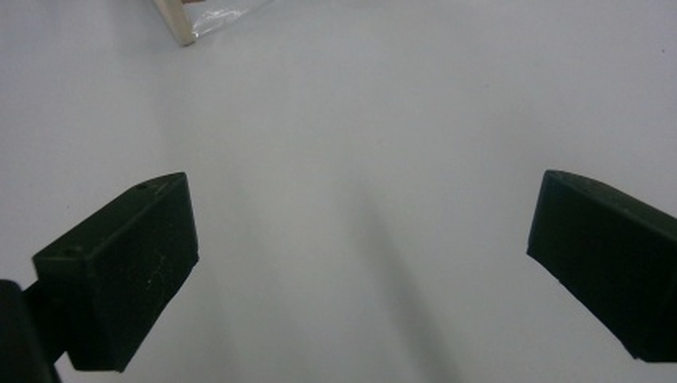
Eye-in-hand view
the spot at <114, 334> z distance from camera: 6.0 centimetres.
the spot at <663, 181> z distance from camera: 19.0 centimetres.
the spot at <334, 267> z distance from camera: 17.8 centimetres.
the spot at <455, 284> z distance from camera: 17.2 centimetres.
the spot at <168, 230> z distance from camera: 7.7 centimetres.
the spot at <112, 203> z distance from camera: 7.3 centimetres.
